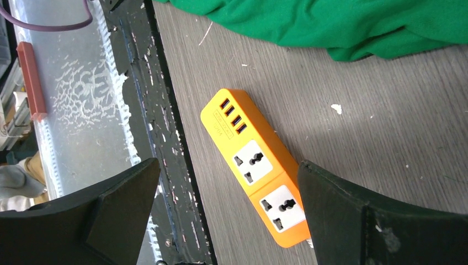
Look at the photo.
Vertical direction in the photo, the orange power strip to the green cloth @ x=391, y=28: up.
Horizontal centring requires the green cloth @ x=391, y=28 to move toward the left.
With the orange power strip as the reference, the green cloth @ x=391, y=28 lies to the right in the picture.
